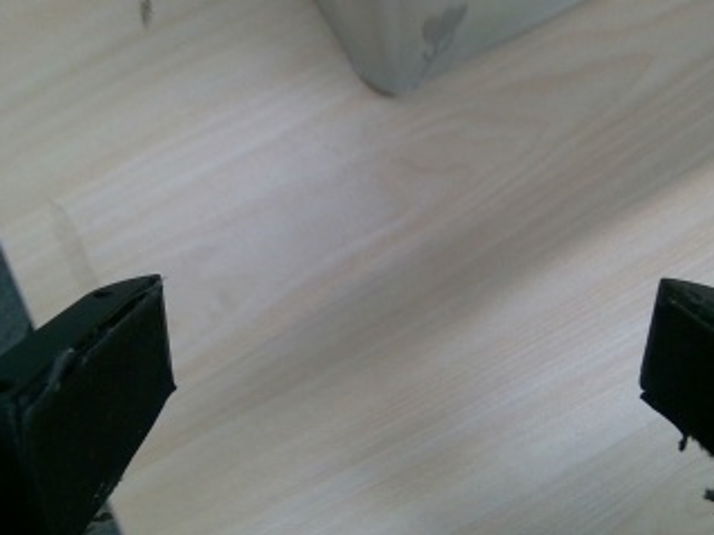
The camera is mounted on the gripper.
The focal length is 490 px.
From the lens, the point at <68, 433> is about 6.4 cm away.
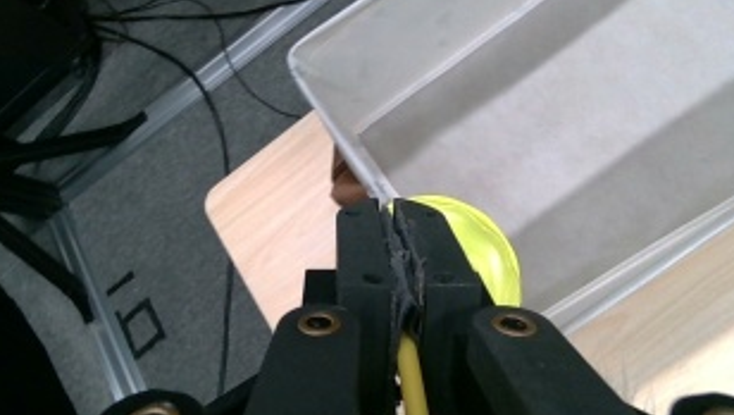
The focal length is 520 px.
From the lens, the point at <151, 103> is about 144.8 cm away.
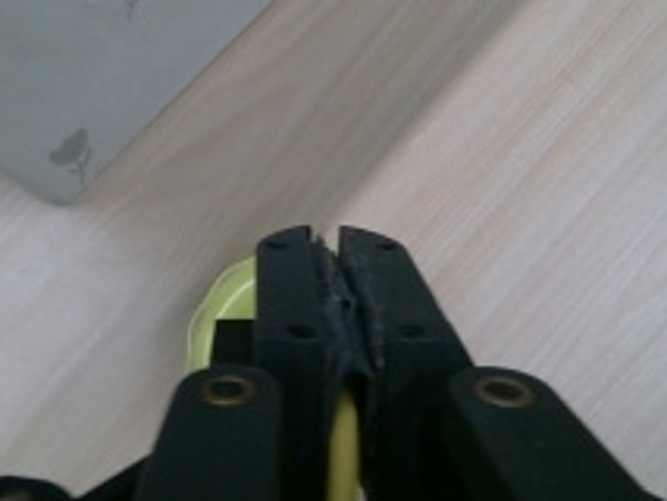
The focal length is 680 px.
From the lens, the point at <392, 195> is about 30.6 cm away.
